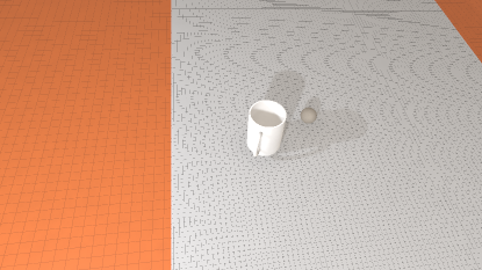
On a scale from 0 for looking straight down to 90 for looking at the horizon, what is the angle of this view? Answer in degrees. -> 39°
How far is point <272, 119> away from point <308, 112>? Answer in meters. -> 0.101 m
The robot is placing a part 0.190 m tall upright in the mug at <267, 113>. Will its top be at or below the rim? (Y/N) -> N
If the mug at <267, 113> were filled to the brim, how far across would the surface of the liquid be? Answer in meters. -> 0.080 m
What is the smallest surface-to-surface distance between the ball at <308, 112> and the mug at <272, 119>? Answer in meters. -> 0.078 m
